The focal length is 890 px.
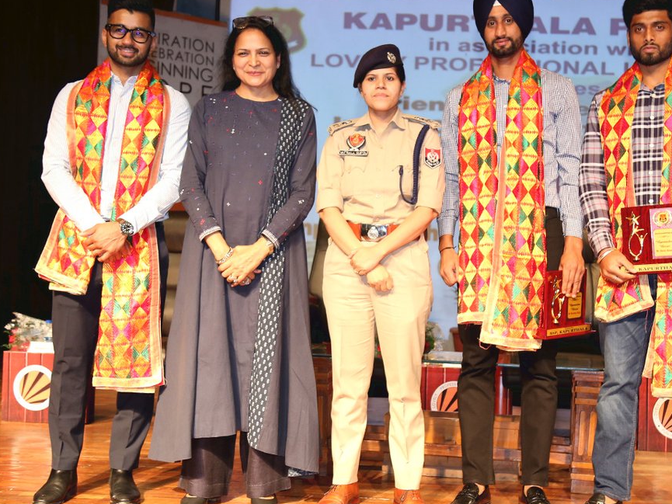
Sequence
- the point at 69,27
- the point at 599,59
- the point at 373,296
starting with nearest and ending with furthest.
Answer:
the point at 373,296 → the point at 599,59 → the point at 69,27

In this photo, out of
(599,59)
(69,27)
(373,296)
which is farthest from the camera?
(69,27)

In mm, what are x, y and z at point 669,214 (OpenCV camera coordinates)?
(979, -109, 2568)

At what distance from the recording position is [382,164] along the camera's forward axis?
9.18 feet

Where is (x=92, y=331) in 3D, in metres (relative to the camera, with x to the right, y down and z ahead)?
(-0.81, 0.26, 2.99)

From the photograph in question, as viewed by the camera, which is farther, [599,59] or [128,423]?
[599,59]

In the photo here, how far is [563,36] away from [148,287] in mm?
3795

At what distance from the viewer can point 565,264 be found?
8.89 ft

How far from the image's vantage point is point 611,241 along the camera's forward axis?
271 cm

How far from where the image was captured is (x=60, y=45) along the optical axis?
6.81 metres

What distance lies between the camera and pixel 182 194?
2.92 meters

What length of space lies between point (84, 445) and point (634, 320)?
2.38 metres

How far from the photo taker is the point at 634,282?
2.64 meters

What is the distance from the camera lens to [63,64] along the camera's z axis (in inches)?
268

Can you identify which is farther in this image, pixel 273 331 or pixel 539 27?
pixel 539 27

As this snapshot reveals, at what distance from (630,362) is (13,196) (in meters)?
5.51

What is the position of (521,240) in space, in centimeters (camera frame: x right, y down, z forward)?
(58, -4, 274)

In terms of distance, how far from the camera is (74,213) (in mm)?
2900

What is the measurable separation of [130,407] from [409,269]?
104 centimetres

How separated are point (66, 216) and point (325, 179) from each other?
2.85 feet

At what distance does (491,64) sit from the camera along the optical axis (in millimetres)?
2843

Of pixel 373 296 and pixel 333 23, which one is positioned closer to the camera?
pixel 373 296

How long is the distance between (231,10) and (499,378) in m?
3.47
